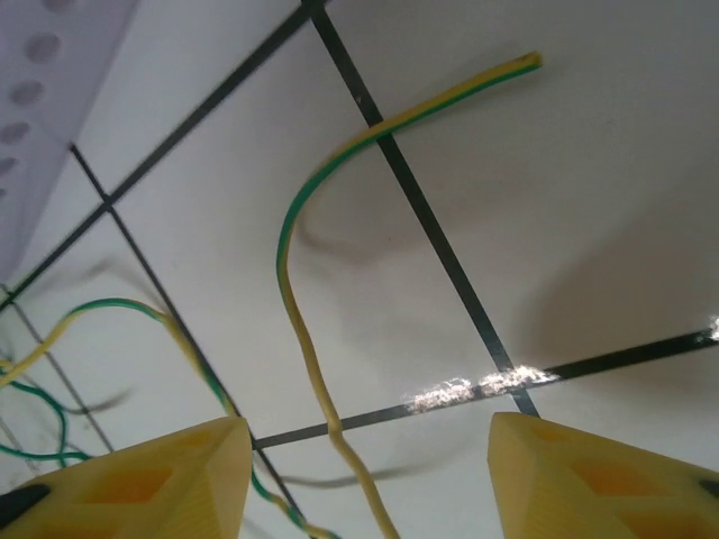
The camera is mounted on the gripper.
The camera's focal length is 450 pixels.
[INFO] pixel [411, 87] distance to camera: 0.095 m
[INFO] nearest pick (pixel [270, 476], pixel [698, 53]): pixel [698, 53]
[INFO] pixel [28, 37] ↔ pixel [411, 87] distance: 0.088 m
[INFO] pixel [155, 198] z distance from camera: 0.140 m
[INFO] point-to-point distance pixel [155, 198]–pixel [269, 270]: 0.046 m
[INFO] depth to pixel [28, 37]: 0.100 m
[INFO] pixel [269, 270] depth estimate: 0.130 m
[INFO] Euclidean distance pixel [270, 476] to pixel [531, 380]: 0.108 m
